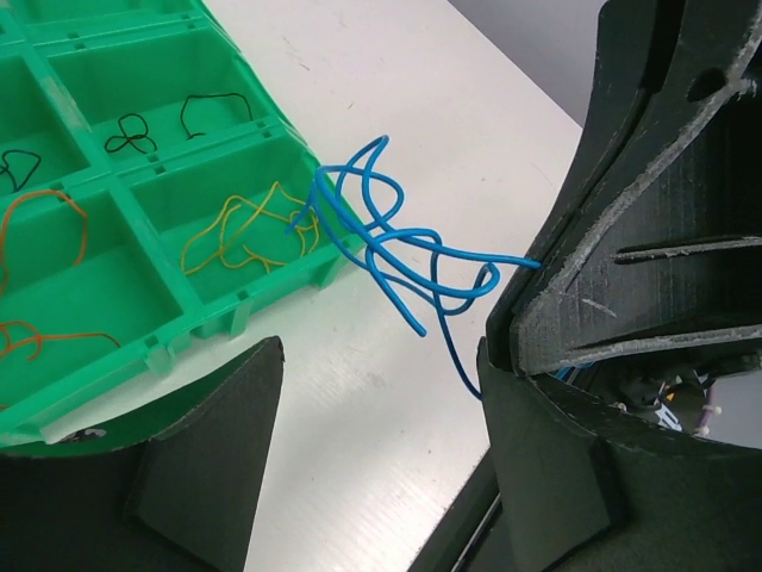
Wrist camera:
The green tray at 83,66 - right of the hand or not?
nope

Would the green tray at 83,66 remain out ahead of the end effector after it moves 10 cm forward?
yep

